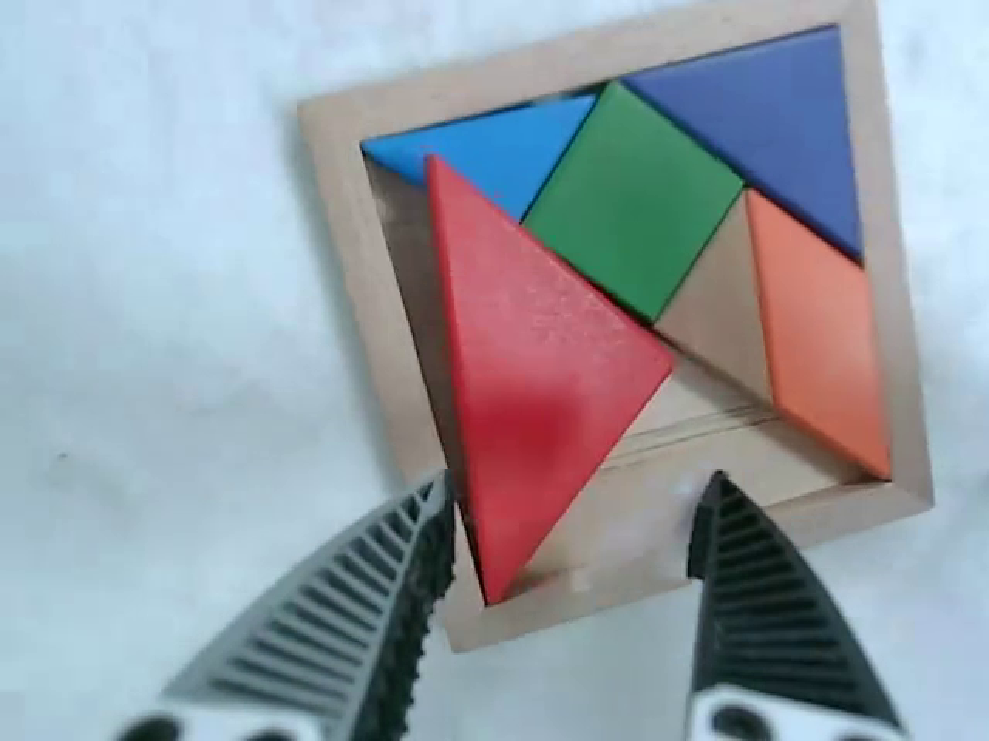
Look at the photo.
Which border of the frame, left or right, lies nearest the dark blue triangle near x=774, y=116? Right.
In this photo, which way should my eyes move to go from the orange parallelogram near x=818, y=338 to the large red triangle near x=527, y=371, right or left? Left.
Trimming a strip off just one side edge, which side, right or left, would you crop to cut out the orange parallelogram near x=818, y=338 but keep the light blue triangle near x=496, y=148? Right.
